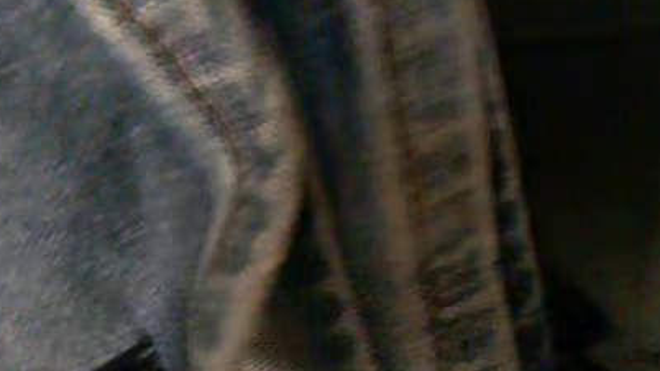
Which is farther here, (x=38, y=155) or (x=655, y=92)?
(x=38, y=155)

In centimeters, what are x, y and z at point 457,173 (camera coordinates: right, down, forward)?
(1.7, -0.2, 7.0)

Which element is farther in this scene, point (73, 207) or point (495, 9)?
point (73, 207)

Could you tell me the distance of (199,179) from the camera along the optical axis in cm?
8.3

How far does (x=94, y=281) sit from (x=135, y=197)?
0.069ft

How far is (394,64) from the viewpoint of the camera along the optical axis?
0.066m

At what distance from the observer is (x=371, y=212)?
2.89 inches

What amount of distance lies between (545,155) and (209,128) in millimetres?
47

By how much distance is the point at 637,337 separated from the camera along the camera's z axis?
0.076 m

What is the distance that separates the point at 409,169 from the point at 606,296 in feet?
0.114

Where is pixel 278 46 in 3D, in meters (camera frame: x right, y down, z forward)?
(-0.007, -0.018, 0.071)

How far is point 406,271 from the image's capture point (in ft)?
0.247

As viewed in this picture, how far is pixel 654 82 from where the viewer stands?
0.063 meters

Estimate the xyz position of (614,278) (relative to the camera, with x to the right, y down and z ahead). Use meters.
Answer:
(0.040, 0.013, 0.074)

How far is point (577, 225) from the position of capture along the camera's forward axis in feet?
0.238

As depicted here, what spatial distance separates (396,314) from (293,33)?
0.138ft

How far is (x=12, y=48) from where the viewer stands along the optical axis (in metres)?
0.087

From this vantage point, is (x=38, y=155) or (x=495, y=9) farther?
(x=38, y=155)

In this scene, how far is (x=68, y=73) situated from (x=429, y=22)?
5.7 cm

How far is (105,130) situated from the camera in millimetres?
87

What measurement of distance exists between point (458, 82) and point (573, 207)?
24 mm
